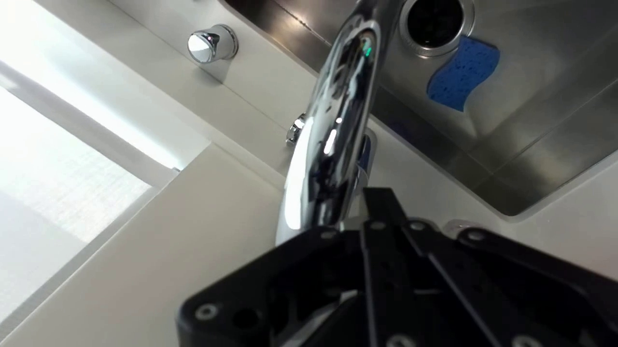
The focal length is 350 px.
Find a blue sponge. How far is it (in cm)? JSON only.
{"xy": [469, 69], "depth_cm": 59.0}
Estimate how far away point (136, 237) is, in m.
0.338
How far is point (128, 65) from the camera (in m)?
0.457
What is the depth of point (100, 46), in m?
0.452
